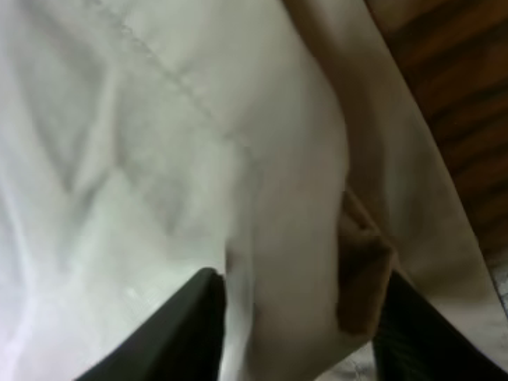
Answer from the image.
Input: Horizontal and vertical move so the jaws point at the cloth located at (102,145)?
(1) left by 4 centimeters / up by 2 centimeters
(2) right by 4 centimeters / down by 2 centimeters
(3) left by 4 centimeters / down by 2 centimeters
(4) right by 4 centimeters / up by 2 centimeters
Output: 1
